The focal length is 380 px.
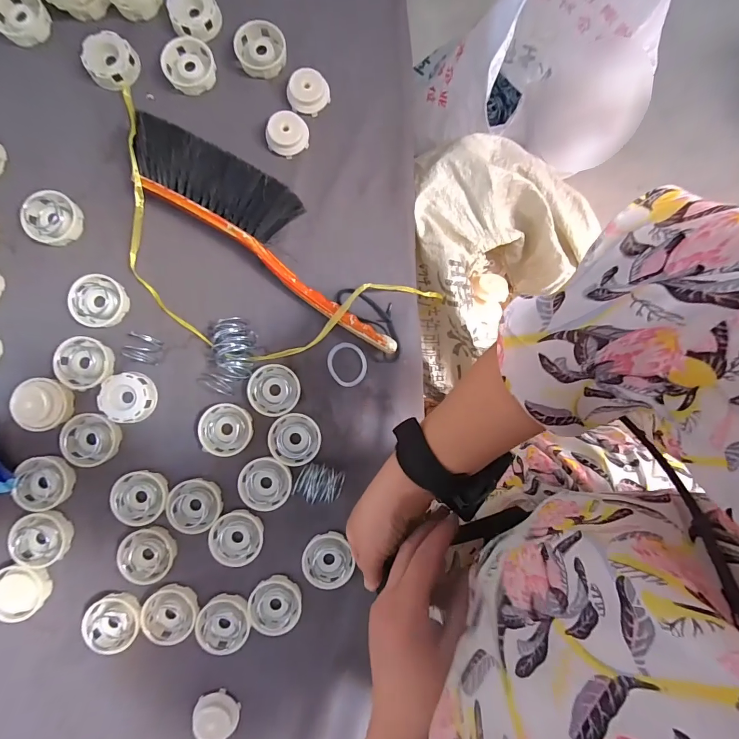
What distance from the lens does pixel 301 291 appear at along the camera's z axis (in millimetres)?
456

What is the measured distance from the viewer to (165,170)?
1.456 ft

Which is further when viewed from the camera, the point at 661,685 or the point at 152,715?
the point at 152,715

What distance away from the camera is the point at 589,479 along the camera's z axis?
1.088 ft

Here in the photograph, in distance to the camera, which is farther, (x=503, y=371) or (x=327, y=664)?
(x=327, y=664)

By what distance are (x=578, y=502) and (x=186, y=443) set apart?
42.2cm

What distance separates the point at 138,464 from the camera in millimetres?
460

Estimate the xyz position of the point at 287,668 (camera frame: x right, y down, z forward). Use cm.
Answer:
(-9.7, 35.5, 45.5)

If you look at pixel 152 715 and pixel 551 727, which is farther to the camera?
pixel 152 715

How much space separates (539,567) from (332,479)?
28.8 centimetres

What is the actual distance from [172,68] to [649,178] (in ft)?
3.560

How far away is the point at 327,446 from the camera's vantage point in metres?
0.478

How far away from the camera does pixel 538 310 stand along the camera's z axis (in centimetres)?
20.7

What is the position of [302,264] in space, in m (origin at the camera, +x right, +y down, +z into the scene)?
(-0.083, -0.130, 0.474)

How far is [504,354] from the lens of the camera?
0.712ft

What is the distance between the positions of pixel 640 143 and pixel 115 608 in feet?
4.649

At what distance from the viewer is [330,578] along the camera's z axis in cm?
46.5

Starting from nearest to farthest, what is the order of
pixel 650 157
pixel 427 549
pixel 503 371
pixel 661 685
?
pixel 661 685, pixel 503 371, pixel 427 549, pixel 650 157

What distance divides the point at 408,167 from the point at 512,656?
506 mm

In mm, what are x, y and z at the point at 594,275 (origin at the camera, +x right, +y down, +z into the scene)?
(121, -50, 206)

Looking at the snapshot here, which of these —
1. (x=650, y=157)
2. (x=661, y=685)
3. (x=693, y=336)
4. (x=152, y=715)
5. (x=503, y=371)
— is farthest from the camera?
(x=650, y=157)

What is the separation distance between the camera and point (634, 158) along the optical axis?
1000mm

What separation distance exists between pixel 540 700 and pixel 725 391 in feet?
0.497
